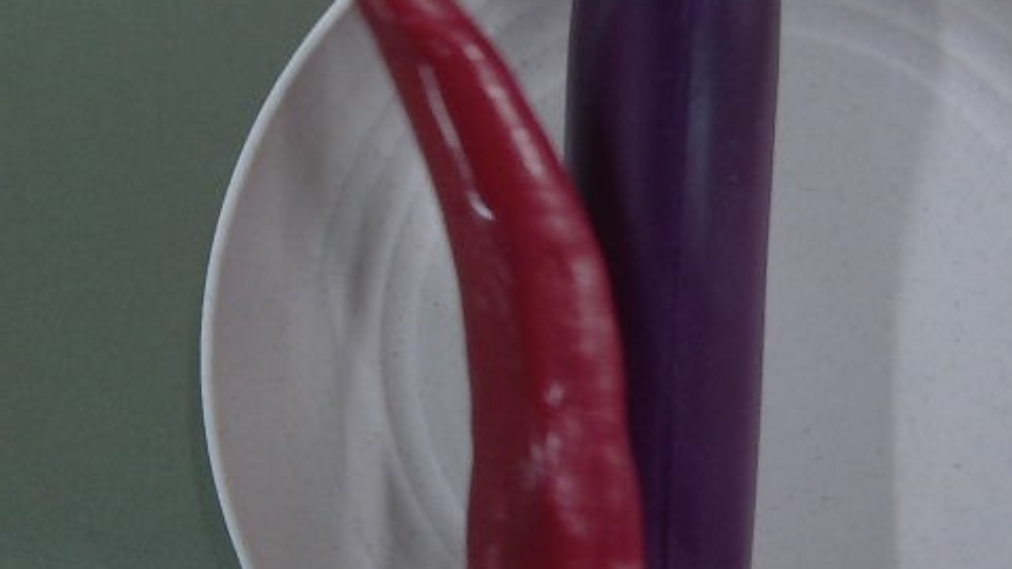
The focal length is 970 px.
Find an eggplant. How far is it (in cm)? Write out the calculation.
Location: (677, 5)
Endpoints: (591, 214), (767, 224)
Size in pixels = √((767 - 591)² + (224 - 214)²) = 176 px
True size ≈ 3.2 cm
Distance = focal length · true size / size in pixels = 970 · 3.2 / 176 = 17.6 cm
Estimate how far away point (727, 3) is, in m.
0.170
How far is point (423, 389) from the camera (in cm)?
22.5
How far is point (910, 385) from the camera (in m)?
0.211
